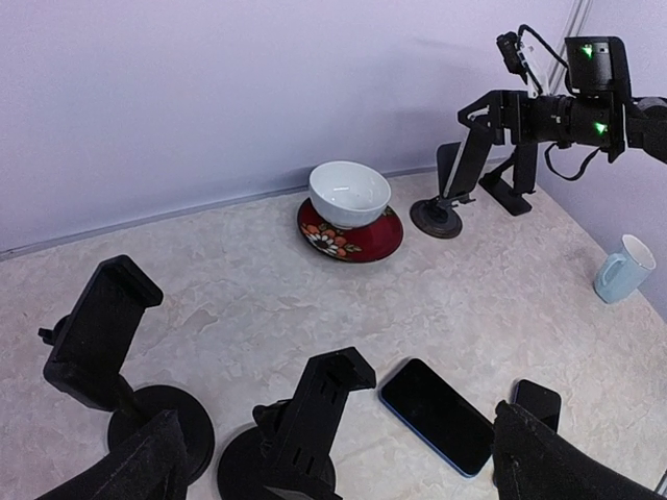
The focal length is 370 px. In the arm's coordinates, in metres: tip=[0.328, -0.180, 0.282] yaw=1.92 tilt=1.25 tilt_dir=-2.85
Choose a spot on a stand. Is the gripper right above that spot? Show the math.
Stand: pixel (278, 458)
Spot straight below the gripper: (314, 472)
Offset right in the picture: about -0.015 m
Offset up in the picture: about 0.002 m
Picture right, in the arm's axes = (cos(yaw), sin(yaw)) = (cos(1.92), sin(1.92)) = (-0.342, 0.940)
Picture up, in the arm's axes = (-sin(yaw), cos(yaw)) = (-0.940, -0.342)
Move = offset right * picture right + offset up * picture up = -0.015 * (-0.342, 0.940) + 0.002 * (-0.940, -0.342) = (0.003, -0.015) m
Target = tip + move = (0.328, -0.180) + (0.003, -0.015) = (0.331, -0.195) m
Distance to move = sqrt(0.003^2 + (-0.015)^2) = 0.015 m
Lined up (within 0.02 m)? 0.015 < 0.02, so yes
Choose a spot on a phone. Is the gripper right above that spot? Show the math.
Phone: pixel (420, 398)
Spot straight below the gripper: (314, 472)
Offset right in the picture: about 0.139 m
Offset up in the picture: about 0.122 m
Picture right, in the arm's axes = (cos(yaw), sin(yaw)) = (cos(1.92), sin(1.92)) = (-0.342, 0.940)
Picture up, in the arm's axes = (-sin(yaw), cos(yaw)) = (-0.940, -0.342)
Move = offset right * picture right + offset up * picture up = 0.139 * (-0.342, 0.940) + 0.122 * (-0.940, -0.342) = (-0.162, 0.089) m
Target = tip + move = (0.328, -0.180) + (-0.162, 0.089) = (0.166, -0.091) m
Distance to move = sqrt((-0.162)^2 + 0.089^2) = 0.185 m
Lined up (within 0.02 m)? 0.185 >= 0.02, so no
